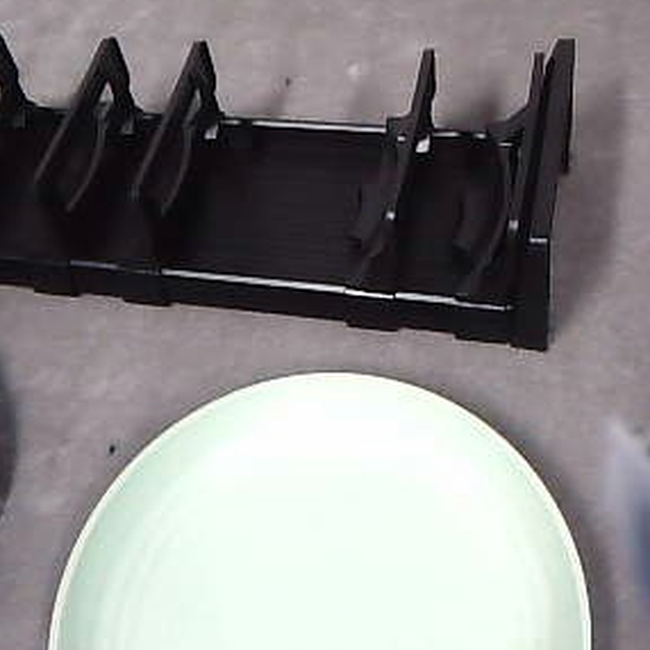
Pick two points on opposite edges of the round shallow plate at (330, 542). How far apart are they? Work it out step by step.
Real span ≈ 20.3 cm
Edges: (60, 588), (585, 588)
Apparent span = 585 - 60 = 525 px
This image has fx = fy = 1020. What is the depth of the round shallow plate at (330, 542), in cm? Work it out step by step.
Distance = focal length · real span / apparent span = 1020 · 20.3 / 525 = 39.4 cm
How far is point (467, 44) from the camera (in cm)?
58.2
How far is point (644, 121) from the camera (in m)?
0.525
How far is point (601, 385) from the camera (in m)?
0.442
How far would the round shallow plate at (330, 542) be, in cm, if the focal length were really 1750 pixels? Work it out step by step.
Distance = focal length · real span / apparent span = 1750 · 20.3 / 525 = 67.7 cm
